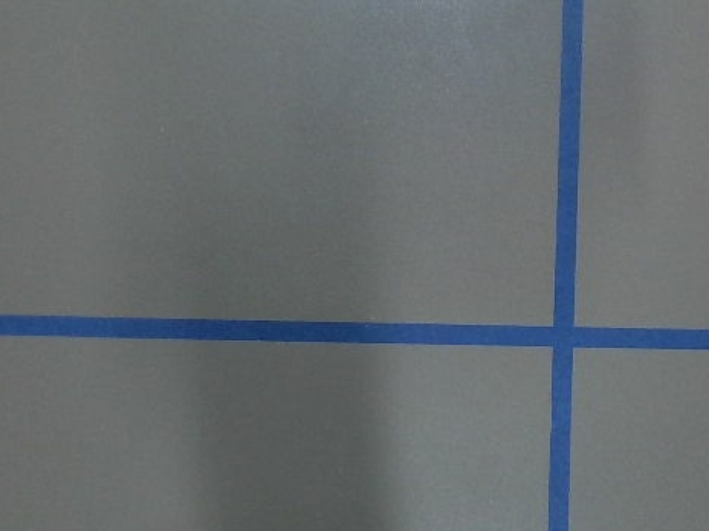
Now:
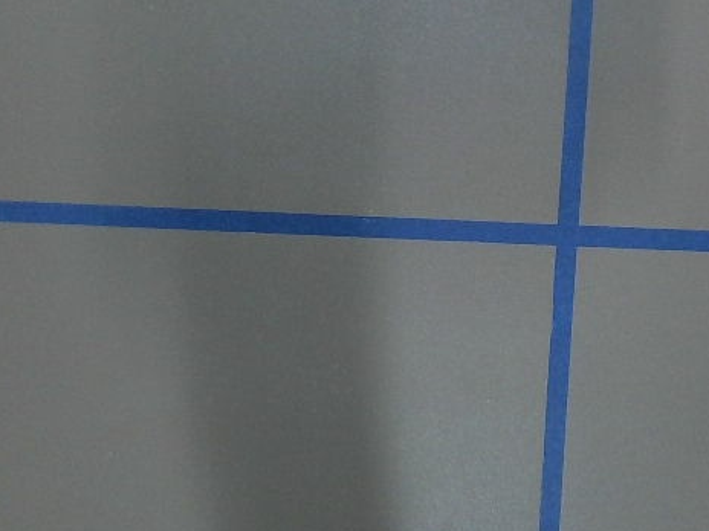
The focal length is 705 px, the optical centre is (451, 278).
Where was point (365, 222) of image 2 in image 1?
[368, 328]
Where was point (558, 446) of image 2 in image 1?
out of view
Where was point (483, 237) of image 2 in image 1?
[482, 340]
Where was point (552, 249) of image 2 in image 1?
[549, 350]
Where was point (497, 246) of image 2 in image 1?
[496, 348]
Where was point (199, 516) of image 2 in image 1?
out of view
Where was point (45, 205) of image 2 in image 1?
[56, 318]
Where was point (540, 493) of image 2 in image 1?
out of view
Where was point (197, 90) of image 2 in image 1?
[205, 206]
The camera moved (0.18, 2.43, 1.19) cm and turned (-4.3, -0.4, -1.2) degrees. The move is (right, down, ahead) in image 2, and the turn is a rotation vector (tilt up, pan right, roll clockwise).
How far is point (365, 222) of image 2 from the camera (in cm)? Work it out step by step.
In image 1: (368, 328)
Lens distortion: small
Corrected for the turn = (368, 328) rotated by (4.3, 0.4, 1.2) degrees = (373, 273)
Disparity in y = 273 − 222 = 51 px
Pixels from centre = 273 − 278 = -5 px
Depth = (focal length × move down − pixels from centre × move ahead) / disparity = (705 × 2.43 − (-5) × 1.19) / 51 = (1713.15 − (-5.95)) / 51 = 1719.1 / 51 = 33.7 cm
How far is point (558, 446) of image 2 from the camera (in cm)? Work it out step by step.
In image 1: out of view, so can't triangulate
Depth ≈ 34.7 cm
